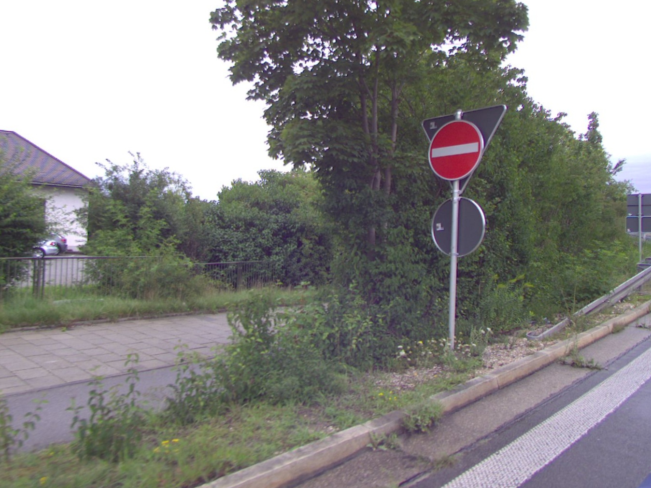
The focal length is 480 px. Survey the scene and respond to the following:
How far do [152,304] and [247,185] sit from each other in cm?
809

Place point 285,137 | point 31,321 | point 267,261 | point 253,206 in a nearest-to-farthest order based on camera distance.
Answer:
point 285,137 → point 31,321 → point 267,261 → point 253,206

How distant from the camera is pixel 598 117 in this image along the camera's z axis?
23237mm

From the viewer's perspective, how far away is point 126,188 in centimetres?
1207

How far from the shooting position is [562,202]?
49.2 ft

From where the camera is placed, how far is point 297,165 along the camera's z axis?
6.03 m

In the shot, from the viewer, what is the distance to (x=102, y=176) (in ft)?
40.4

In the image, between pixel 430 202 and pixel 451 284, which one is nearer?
pixel 430 202

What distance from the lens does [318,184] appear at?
6040 mm

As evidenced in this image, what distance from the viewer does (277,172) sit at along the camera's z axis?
728 inches

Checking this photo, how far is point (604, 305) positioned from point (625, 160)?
1474cm

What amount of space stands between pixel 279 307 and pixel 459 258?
5809 millimetres

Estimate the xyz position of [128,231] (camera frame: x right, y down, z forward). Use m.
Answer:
(-4.93, -0.29, 11.61)

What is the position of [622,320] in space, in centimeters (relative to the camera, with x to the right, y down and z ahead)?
(495, 124, 854)

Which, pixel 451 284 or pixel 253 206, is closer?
pixel 451 284

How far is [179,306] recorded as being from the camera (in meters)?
10.1

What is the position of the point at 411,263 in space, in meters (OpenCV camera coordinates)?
(1.17, 0.25, 6.74)

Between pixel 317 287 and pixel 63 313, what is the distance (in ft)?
16.4

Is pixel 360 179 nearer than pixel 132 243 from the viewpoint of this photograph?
Yes

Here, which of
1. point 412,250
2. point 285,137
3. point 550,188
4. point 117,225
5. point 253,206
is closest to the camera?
point 285,137

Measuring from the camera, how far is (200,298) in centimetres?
1074

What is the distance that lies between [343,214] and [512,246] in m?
4.67

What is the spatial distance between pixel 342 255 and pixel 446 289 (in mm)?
2173
